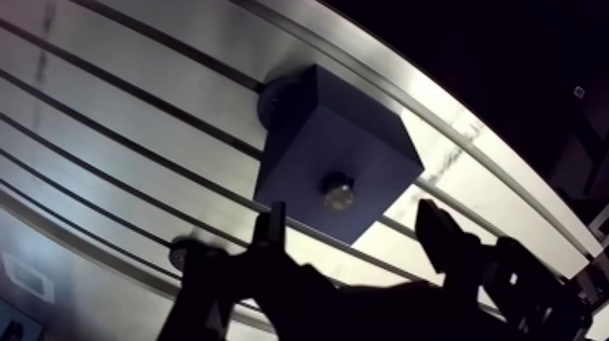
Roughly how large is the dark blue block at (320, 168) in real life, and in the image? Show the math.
Physical span ≈ 9.3 cm
Edges: (291, 216), (365, 95)
Span in pixels = √((365 − 291)² + (216 − 95)²) = 142 px
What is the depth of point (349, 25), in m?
0.213
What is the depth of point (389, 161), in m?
0.191
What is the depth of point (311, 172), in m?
0.197
